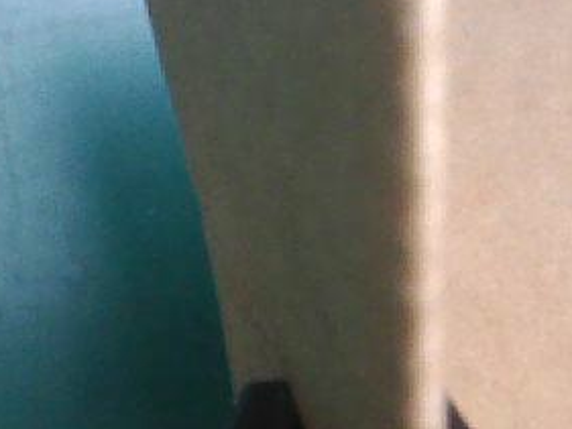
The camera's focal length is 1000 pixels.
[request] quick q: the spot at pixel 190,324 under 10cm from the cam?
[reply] No
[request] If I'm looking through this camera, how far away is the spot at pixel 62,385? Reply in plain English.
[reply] The depth is 22.7cm.
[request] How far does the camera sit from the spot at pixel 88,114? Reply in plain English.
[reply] Maybe 23.4cm.
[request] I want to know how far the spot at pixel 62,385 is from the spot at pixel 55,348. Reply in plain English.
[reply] About 0.8cm.
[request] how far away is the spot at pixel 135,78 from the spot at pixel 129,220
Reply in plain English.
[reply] Looks like 3.4cm.
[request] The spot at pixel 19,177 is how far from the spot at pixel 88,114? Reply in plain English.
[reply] 2.1cm or so.
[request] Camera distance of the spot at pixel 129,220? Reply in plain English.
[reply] I'd estimate 23.5cm.
